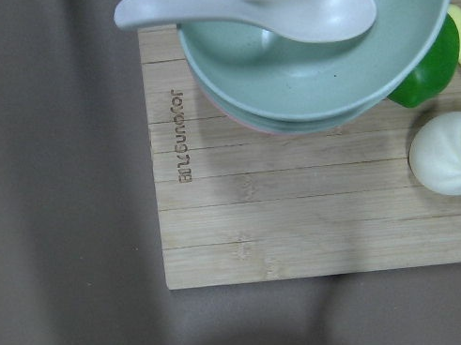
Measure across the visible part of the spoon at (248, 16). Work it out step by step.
Real size ≈ 14.7 cm
Edge pixels: (116, 24), (375, 10)
Size in pixels = sqrt((375 - 116)^2 + (24 - 10)^2) = 259 px
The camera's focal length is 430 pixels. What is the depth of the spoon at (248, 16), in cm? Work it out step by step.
Distance = focal length * real size / size in pixels = 430 * 14.7 / 259 = 24.4 cm
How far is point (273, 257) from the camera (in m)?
0.34
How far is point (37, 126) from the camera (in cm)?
34.8
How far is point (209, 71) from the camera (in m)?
0.24
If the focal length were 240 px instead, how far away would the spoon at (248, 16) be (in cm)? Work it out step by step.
Distance = focal length * real size / size in pixels = 240 * 14.7 / 259 = 13.6 cm
